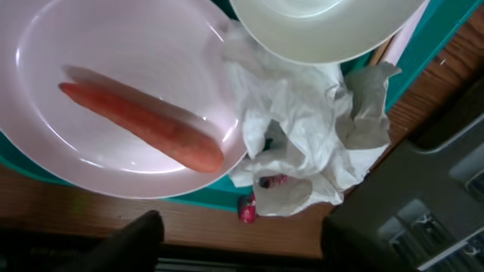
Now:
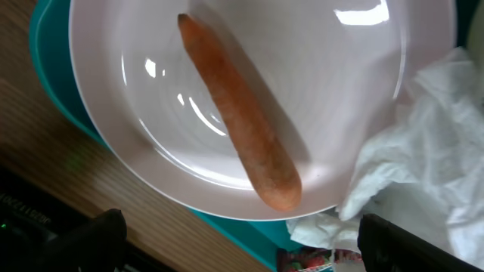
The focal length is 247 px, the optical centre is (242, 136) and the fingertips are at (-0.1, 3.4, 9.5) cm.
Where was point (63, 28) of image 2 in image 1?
out of view
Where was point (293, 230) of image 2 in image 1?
[233, 180]
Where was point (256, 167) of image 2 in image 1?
[172, 151]
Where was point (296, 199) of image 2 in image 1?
[216, 159]
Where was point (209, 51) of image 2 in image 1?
[91, 97]
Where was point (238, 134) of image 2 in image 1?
[145, 136]
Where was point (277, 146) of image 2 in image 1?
[178, 131]
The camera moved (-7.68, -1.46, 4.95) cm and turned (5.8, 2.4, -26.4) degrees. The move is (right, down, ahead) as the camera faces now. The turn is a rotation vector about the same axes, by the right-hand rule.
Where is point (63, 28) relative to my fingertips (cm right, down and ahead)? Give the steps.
Match in image 1: out of view, so can't triangulate
Estimated depth ~ 13.0 cm
Right of the camera ~ -9.6 cm
Down from the camera ~ -5.8 cm
From the fingertips = (right, down, depth) - fingertips = (-9.6, -5.8, 13.0) - (-0.1, 3.4, 9.5) = (-9.5, -9.2, 3.5) cm
Would closing now pinch that exact spot? no
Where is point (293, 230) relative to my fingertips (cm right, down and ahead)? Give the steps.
Match in image 1: (233, 180)
Lens distortion: small
Corrected for the turn = (233, 180) rotated by (-5.8, -2.4, 26.4) degrees = (198, 194)
Shift in x = 198 - 293 = -95 px
Pixels from centre = 198 - 242 = -44 px
Depth = (focal length * move right - pixels from centre * move ahead) / shift = (247 * (-7.68) - (-44) * 4.95) / (-95) = (-1896.96 - (-217.8)) / (-95) = -1679.16 / (-95) = 17.7 cm
Right of the camera = (x - centre x) * depth / focal length = (293 - 242) * 17.7 / 247 = 3.7 cm
Down from the camera = (y - centre y) * depth / focal length = (230 - 136) * 17.7 / 247 = 6.7 cm
From the fingertips = (right, down, depth) - fingertips = (3.7, 6.7, 17.7) - (-0.1, 3.4, 9.5) = (3.8, 3.3, 8.2) cm
Would closing now pinch that exact spot? no
